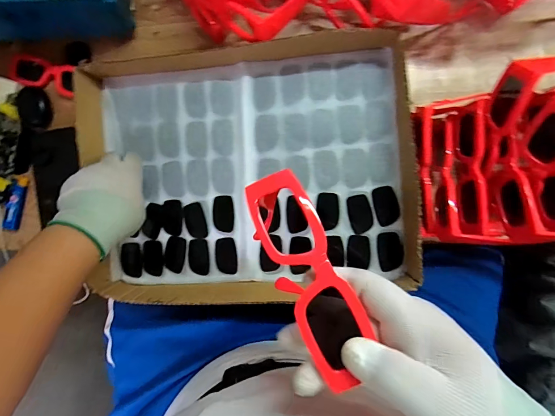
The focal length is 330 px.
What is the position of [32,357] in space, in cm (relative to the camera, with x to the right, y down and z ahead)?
(-21.1, 12.8, 27.4)

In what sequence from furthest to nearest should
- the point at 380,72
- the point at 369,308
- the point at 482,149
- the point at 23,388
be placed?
1. the point at 380,72
2. the point at 482,149
3. the point at 23,388
4. the point at 369,308

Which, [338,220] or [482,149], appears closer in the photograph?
[482,149]

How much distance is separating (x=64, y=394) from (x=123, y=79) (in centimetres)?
79.5

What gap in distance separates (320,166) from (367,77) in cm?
12.7

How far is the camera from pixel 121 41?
17.82 inches

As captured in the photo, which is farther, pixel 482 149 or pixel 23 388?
pixel 482 149

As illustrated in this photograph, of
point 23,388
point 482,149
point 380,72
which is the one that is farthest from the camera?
point 380,72

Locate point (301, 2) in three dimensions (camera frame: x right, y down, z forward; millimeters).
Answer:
(28, -245, 395)

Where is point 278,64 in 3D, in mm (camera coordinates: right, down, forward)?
(1, -195, 449)

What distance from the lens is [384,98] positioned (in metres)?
0.427

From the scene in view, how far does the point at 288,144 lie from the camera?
44.2 centimetres

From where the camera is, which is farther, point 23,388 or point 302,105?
point 302,105

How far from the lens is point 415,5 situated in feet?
1.151

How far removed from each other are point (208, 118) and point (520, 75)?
1.145ft

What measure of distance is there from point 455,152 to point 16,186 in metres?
0.609

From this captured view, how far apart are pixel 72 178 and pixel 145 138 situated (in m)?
0.123

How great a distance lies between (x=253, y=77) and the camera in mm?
441

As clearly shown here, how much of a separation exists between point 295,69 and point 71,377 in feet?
2.938

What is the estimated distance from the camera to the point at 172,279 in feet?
1.490

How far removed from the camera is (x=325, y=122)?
17.23 inches

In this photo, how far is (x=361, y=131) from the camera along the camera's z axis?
0.435 m

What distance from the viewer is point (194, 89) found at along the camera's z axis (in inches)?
17.70
